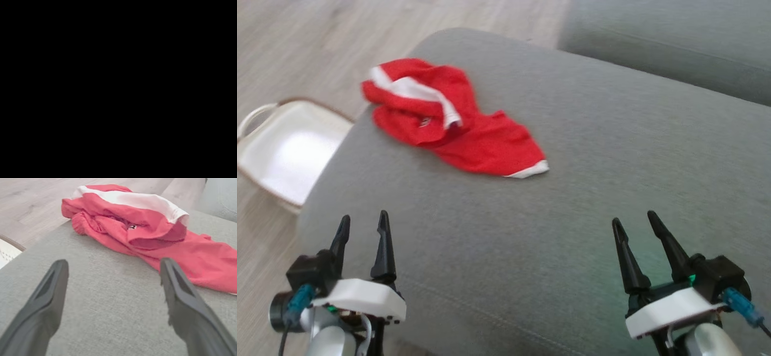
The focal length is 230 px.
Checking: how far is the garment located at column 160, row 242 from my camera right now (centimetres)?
approx. 31.4 centimeters
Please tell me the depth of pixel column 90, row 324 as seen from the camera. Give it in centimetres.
approx. 23.6 centimeters
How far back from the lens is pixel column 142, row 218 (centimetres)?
approx. 33.2 centimeters
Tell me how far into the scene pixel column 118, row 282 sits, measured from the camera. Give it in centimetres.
approx. 28.1 centimeters
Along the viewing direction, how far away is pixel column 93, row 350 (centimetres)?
approx. 21.9 centimeters
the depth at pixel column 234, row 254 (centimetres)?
approx. 33.2 centimeters
